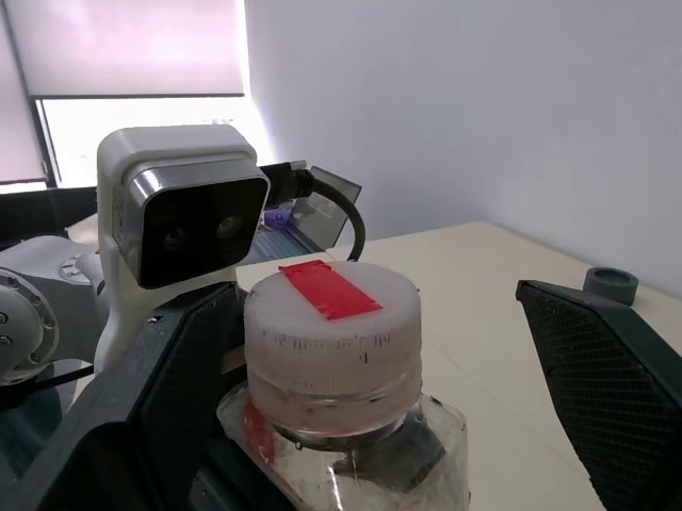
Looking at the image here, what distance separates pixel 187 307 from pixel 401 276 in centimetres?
5.0

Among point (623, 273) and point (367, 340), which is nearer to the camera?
point (367, 340)

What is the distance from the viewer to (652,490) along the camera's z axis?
0.204 ft

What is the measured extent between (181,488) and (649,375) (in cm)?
7.5

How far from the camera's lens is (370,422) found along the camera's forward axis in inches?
3.38

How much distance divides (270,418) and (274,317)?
0.024 m

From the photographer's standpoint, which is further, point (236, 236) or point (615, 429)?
point (236, 236)

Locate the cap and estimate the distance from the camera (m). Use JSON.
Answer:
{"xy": [329, 325], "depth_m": 0.082}

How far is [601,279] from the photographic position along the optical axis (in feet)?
1.934

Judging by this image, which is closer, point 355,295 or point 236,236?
point 355,295

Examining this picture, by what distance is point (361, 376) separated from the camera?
8.2 cm

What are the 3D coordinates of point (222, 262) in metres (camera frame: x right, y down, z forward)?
(-0.037, 0.002, 0.136)

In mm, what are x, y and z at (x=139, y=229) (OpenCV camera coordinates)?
(-51, -7, 109)

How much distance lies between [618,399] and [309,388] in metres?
0.053

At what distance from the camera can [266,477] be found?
0.324 feet

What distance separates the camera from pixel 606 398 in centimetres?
7.0

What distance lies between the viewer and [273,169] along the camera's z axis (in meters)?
0.149

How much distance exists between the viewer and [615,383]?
0.223 feet
